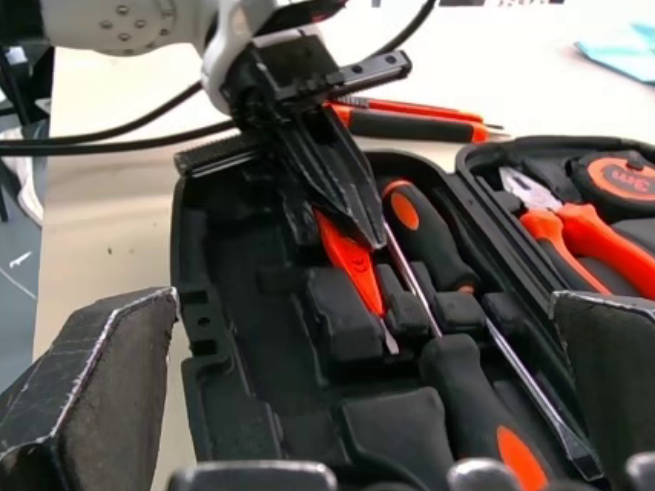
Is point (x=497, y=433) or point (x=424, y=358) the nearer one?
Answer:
point (x=497, y=433)
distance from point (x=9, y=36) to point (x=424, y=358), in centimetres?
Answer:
23.2
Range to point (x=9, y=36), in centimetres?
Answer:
28.1
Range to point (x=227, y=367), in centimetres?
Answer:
20.3
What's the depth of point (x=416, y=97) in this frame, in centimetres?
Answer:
49.1
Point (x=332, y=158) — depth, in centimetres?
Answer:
27.9
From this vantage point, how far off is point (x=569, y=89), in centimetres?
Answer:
53.2
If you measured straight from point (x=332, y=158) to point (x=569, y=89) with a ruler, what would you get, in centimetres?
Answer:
33.9
